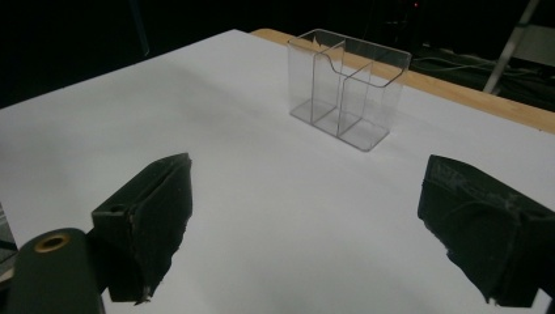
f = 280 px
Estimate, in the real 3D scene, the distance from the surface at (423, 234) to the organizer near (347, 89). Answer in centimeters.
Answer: 16.1 centimetres
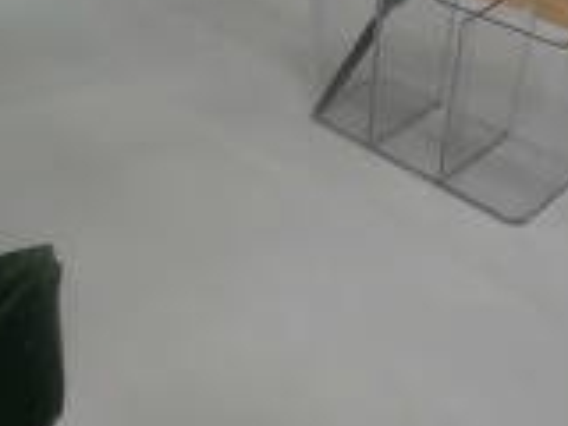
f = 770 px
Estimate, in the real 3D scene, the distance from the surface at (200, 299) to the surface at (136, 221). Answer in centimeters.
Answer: 5.7 centimetres
